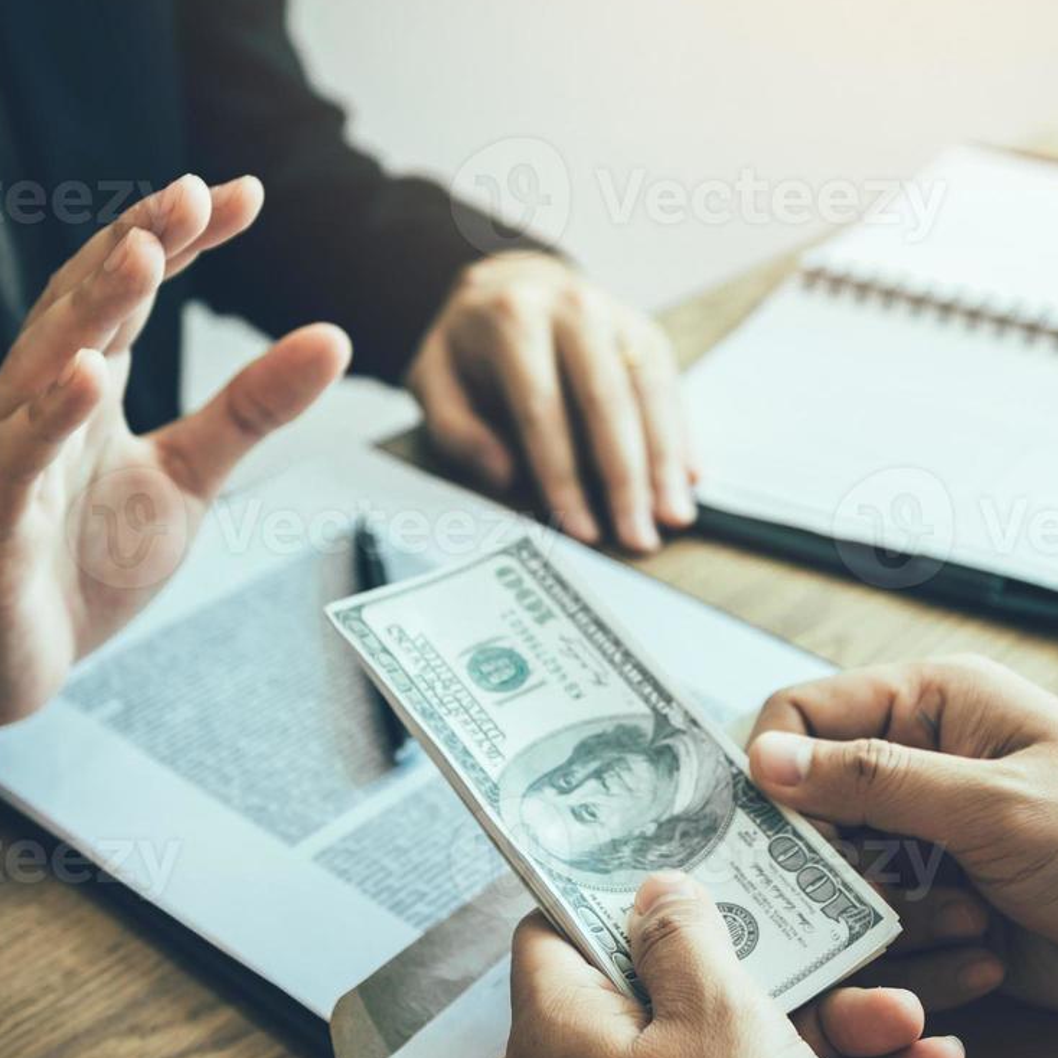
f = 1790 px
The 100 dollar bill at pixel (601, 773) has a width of 56 millimetres.
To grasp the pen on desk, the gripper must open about 9 millimetres.
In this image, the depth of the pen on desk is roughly 523 millimetres.
